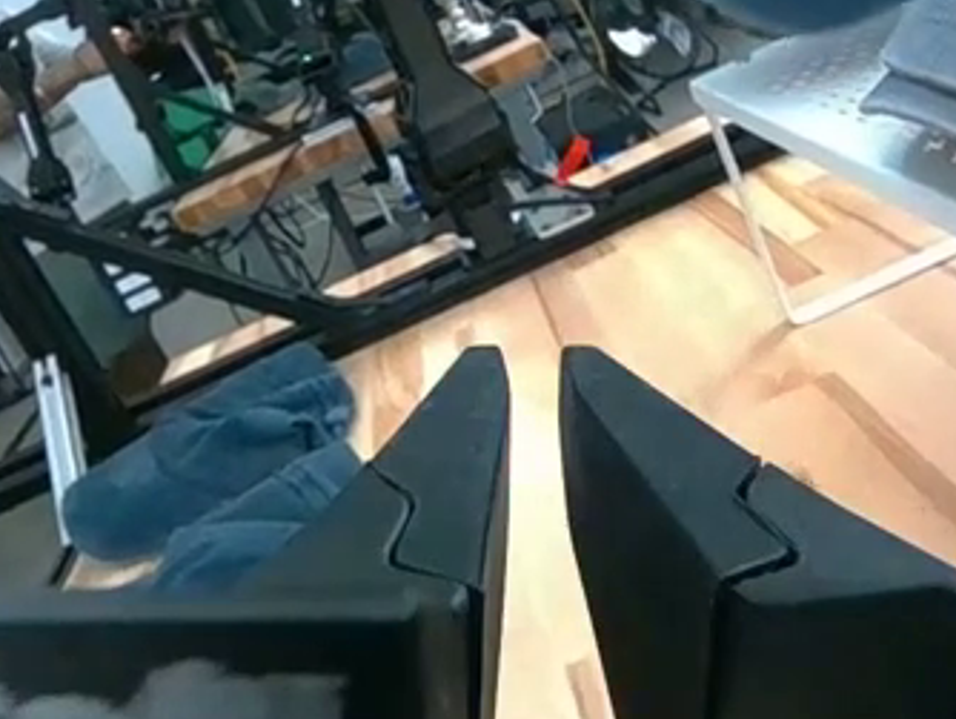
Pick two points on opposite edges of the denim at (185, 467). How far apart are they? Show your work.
Physical size ~ 21.0 cm
Opposite edges: (73, 536), (337, 375)
Apparent size = sqrt((337 - 73)**2 + (536 - 375)**2) = 309 px
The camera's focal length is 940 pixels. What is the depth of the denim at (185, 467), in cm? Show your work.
Distance from the camera = focal length * physical size / apparent size = 940 * 21.0 / 309 = 63.9 cm
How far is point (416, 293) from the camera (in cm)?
78.5
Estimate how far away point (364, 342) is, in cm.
78.9
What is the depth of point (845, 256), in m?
0.583
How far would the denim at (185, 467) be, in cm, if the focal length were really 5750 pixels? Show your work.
Distance from the camera = focal length * physical size / apparent size = 5750 * 21.0 / 309 = 390.8 cm
